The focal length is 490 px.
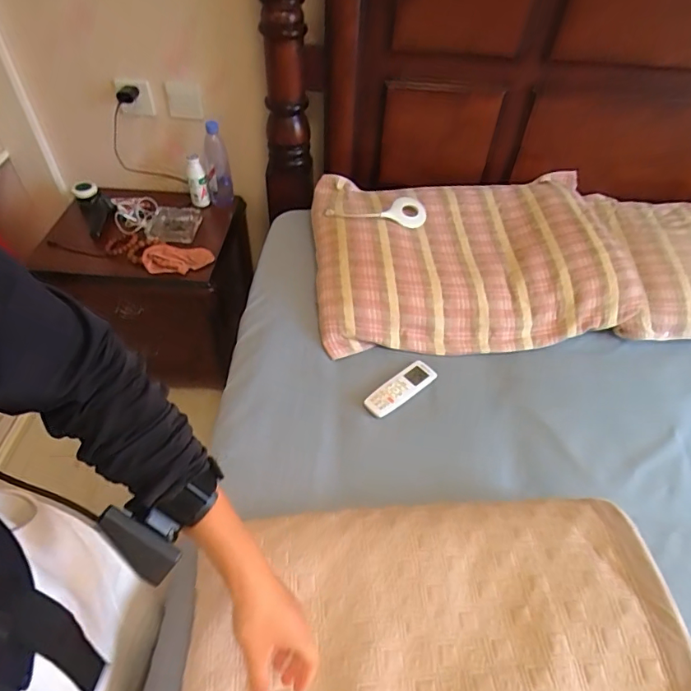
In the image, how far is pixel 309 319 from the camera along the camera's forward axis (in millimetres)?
1050

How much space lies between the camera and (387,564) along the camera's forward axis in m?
0.638

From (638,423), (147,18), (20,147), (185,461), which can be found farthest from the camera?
(20,147)

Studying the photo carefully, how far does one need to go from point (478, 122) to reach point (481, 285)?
1.394ft

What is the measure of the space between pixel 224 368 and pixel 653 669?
119.1cm

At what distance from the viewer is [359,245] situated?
3.463 ft

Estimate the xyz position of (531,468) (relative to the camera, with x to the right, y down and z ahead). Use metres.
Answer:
(0.332, 0.220, 0.875)

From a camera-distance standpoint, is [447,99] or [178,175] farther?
[178,175]

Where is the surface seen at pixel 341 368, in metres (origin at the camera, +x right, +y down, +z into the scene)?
(-0.007, 0.046, 0.991)

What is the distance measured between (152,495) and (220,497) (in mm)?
57

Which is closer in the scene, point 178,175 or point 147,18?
point 147,18

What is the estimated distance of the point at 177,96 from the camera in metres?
1.272

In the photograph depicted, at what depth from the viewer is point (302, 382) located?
98.2 centimetres

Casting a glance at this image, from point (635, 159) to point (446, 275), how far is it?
21.81 inches

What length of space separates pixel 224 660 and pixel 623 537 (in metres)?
0.520

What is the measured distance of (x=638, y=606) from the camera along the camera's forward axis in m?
0.586

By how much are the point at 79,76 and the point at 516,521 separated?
1.437m

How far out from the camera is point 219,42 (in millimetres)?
1132

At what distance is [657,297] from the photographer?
3.298 feet

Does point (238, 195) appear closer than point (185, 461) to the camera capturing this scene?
No

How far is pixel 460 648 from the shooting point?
576 millimetres

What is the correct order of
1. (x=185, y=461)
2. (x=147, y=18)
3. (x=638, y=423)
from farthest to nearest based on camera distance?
(x=147, y=18)
(x=638, y=423)
(x=185, y=461)

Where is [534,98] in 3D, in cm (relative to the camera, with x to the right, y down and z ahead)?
(42.3, -55.4, 109.7)
